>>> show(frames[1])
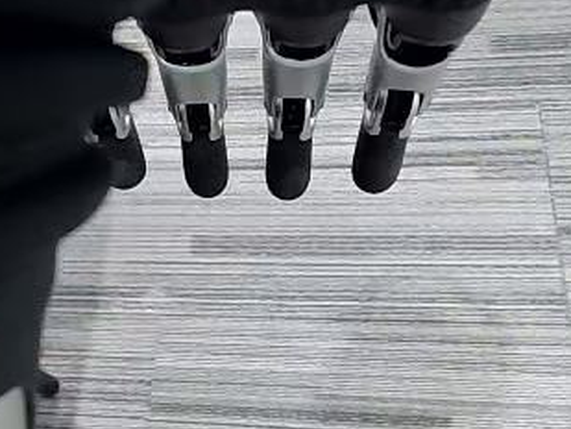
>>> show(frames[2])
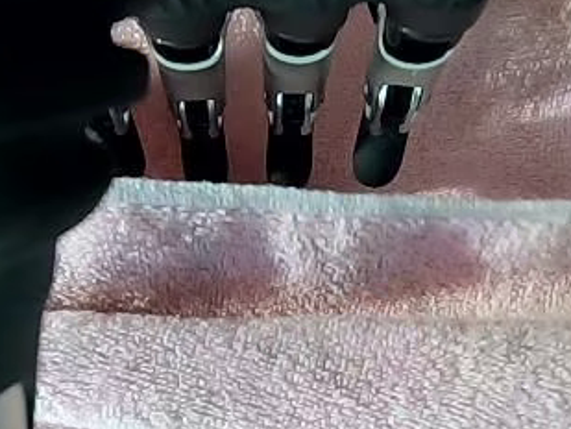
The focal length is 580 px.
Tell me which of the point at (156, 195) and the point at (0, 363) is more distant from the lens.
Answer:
point at (156, 195)
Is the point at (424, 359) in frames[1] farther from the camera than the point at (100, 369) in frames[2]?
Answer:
yes
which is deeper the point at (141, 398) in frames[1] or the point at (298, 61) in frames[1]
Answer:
point at (141, 398) in frames[1]
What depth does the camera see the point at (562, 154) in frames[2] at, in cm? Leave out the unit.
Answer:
16.5
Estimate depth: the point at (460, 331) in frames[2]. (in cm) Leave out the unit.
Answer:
11.4
